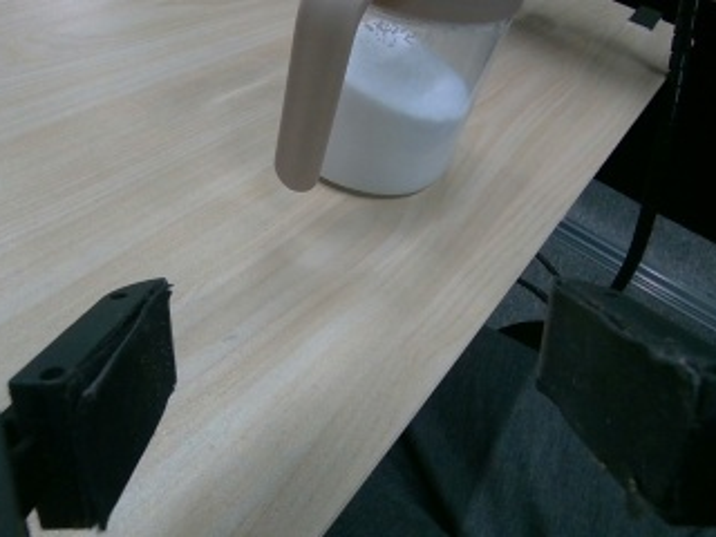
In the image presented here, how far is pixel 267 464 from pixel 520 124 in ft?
0.764

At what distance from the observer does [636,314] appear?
8.3cm

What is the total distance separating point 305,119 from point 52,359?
4.29 inches

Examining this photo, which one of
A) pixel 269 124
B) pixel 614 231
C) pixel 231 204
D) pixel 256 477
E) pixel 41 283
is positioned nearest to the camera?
pixel 256 477

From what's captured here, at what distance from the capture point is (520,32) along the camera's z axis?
378mm

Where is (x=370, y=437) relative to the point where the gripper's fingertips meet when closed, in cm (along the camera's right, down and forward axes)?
(0.3, 4.2, 2.8)

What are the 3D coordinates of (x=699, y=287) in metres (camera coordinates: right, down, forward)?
(0.780, 0.044, 1.172)

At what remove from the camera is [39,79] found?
8.46 inches

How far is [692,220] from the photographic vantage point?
1.138m

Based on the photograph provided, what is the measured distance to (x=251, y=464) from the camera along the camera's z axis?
12.9 cm

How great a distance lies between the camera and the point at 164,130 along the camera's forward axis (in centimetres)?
21.1

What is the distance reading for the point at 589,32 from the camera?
40.1 centimetres

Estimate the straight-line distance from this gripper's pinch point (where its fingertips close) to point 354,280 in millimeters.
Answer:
65

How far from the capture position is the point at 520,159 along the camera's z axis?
257 mm

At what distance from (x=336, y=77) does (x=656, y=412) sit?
11.5 centimetres

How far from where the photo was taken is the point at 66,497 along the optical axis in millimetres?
61

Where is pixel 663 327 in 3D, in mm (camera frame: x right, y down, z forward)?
(47, 9, 78)

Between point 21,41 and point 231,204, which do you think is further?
point 21,41

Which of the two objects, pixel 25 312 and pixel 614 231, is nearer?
pixel 25 312

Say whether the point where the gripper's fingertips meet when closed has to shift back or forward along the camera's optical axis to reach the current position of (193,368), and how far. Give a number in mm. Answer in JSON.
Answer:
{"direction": "forward", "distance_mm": 28}

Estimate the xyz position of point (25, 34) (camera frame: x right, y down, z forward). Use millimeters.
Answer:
(-172, -121, 236)

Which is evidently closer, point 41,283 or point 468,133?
point 41,283

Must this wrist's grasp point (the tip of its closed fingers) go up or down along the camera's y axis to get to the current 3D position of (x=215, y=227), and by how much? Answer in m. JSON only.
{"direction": "up", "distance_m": 0.023}

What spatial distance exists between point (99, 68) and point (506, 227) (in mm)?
210

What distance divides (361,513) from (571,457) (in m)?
0.122

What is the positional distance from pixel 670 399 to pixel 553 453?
9.08 inches

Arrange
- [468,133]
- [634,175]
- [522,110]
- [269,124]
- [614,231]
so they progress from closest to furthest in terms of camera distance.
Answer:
[269,124]
[468,133]
[522,110]
[634,175]
[614,231]
